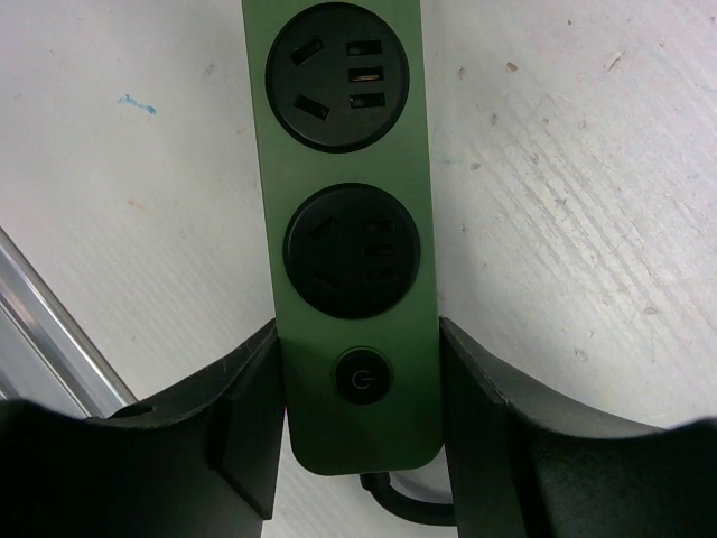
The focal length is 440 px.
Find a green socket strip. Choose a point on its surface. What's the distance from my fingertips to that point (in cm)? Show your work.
Where the fingertips would meet: pixel (363, 329), depth ≈ 14.9 cm
Green socket strip: pixel (337, 67), depth ≈ 10.9 cm
Ahead = object depth - fingertip depth = 10.9 - 14.9 = -4.0 cm
Right of the fingertips ≈ -0.6 cm
Down from the fingertips ≈ -6.9 cm
Distance = √(ahead² + right² + down²) = √((-4.0)² + (-0.6)² + (-6.9)²) = 8.0 cm
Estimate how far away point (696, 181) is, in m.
0.131
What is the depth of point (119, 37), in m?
0.159
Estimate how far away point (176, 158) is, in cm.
16.1
